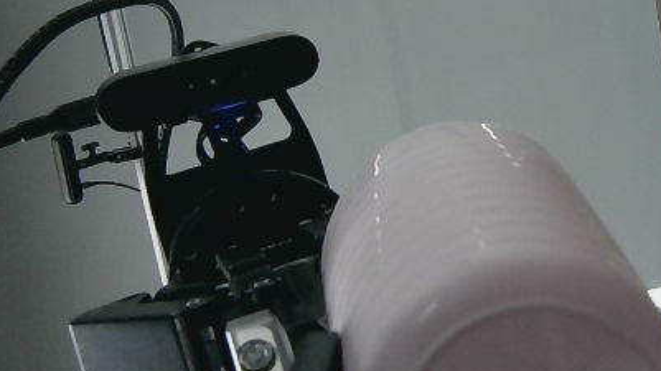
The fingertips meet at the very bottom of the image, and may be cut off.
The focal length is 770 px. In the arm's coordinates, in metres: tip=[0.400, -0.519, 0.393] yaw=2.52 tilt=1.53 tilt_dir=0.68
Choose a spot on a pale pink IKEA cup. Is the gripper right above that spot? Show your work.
Pale pink IKEA cup: pixel (513, 355)
Spot straight below the gripper: right of the image
Offset right in the image ≈ -0.009 m
Offset up in the image ≈ 0.039 m
Image right, in the arm's axes = (cos(yaw), sin(yaw)) = (cos(2.52), sin(2.52)) = (-0.813, 0.582)
Image up, in the arm's axes = (-sin(yaw), cos(yaw)) = (-0.582, -0.813)
Move = offset right × image right + offset up × image up = -0.009 × (-0.813, 0.582) + 0.039 × (-0.582, -0.813) = (-0.015, -0.037) m
Target = tip + move = (0.400, -0.519) + (-0.015, -0.037) = (0.385, -0.556) m
Distance to move = √((-0.015)² + (-0.037)²) = 0.040 m
Lined up (within 0.02 m)? 0.040 ≥ 0.02, so no
